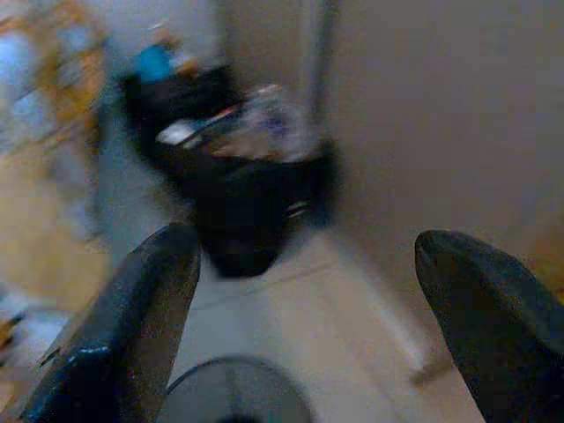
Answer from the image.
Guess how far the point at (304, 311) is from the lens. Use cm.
90.0 centimeters

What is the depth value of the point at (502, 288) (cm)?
6.8 centimeters

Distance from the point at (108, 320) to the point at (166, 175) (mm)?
926 millimeters

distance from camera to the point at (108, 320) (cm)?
5.9 centimeters

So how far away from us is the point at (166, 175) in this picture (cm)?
93.8 centimeters

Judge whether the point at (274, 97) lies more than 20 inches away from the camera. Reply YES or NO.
YES

